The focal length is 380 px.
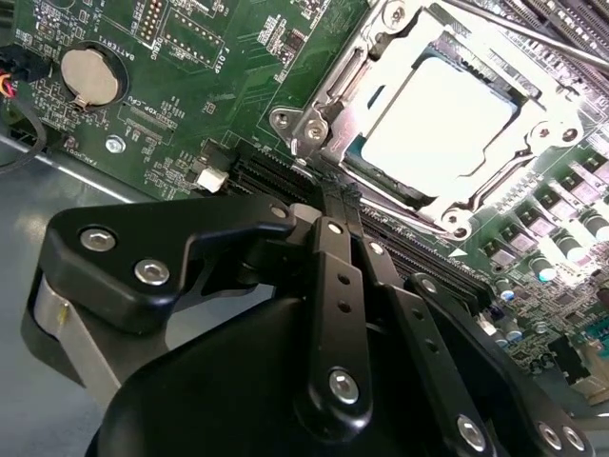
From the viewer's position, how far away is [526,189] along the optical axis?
0.155 metres

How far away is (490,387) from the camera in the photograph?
0.090 metres

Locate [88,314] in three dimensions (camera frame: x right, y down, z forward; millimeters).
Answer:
(-40, 16, 69)

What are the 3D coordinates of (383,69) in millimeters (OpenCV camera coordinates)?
(27, -52, 125)

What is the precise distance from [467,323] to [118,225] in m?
0.093

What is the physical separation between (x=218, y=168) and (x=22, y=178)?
0.074 m

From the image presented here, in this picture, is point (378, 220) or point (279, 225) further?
point (378, 220)

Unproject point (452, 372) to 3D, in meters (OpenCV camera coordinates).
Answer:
(0.031, 0.030, 0.077)

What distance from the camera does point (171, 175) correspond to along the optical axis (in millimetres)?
161

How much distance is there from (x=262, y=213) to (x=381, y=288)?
39 mm

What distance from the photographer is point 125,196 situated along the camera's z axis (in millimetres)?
162

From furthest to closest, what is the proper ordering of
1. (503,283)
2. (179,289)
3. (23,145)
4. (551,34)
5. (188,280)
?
(503,283), (23,145), (551,34), (188,280), (179,289)

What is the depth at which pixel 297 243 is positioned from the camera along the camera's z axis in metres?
0.112

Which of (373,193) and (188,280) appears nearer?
(188,280)

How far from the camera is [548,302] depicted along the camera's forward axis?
19.3cm

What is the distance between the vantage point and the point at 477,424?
6.7 centimetres

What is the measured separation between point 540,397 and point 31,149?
0.176 metres

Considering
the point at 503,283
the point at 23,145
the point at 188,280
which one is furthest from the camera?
the point at 503,283

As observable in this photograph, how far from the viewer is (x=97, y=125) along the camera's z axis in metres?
0.150

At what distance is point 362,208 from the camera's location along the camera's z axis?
165 millimetres

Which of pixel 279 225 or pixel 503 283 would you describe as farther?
pixel 503 283

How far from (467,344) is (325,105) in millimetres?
90

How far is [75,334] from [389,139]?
0.373 ft
